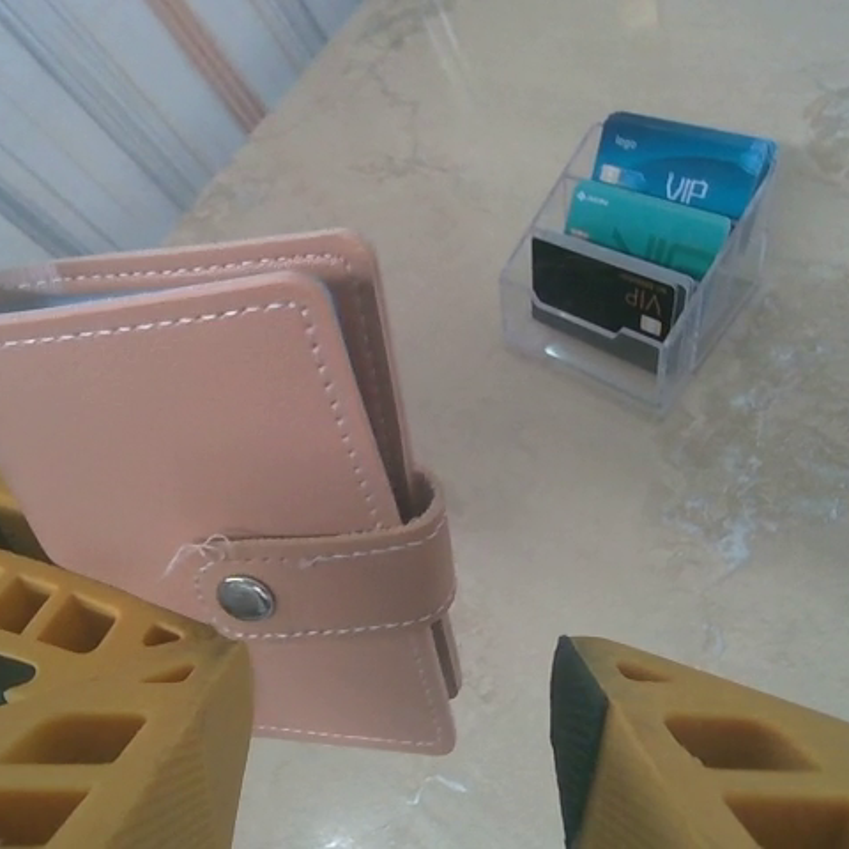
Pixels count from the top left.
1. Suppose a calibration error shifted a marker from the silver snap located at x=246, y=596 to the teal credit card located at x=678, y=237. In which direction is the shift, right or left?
Right.
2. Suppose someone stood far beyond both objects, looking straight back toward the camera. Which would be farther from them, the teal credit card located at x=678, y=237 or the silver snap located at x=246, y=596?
The silver snap.
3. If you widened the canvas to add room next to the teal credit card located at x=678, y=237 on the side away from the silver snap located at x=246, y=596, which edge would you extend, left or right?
Right.
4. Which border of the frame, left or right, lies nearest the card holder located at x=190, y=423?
Left.
